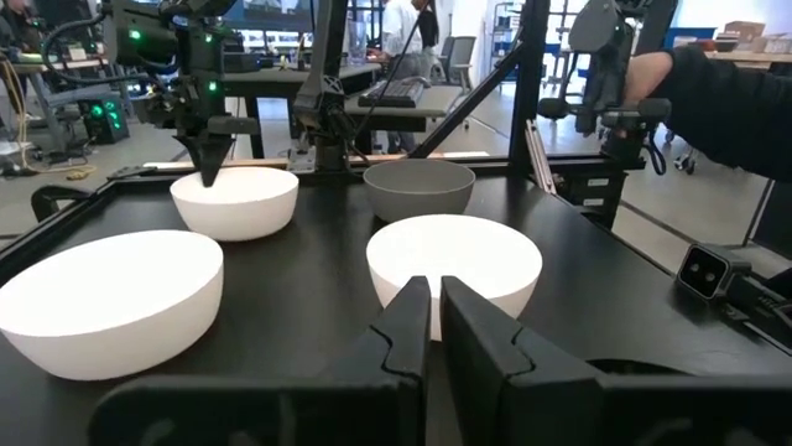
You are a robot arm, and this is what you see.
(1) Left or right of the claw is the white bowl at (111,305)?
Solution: Left.
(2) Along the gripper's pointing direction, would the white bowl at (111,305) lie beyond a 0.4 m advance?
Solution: No.
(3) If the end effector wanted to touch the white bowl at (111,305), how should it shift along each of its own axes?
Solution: 0.278 m left, 0.139 m down and 0.224 m forward.
